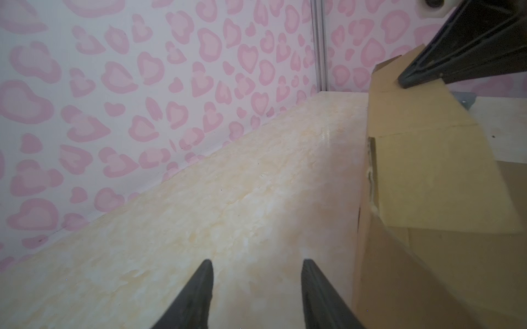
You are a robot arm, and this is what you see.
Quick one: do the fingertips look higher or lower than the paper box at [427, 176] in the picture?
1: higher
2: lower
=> 2: lower
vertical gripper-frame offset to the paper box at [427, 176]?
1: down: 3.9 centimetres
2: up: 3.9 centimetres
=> 2: up: 3.9 centimetres
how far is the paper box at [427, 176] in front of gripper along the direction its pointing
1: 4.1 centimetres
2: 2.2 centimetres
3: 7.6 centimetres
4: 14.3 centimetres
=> 2: 2.2 centimetres
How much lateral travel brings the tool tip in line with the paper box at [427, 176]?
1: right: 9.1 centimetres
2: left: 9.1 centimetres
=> 1: right: 9.1 centimetres
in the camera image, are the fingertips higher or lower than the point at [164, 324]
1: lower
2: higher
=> 2: higher
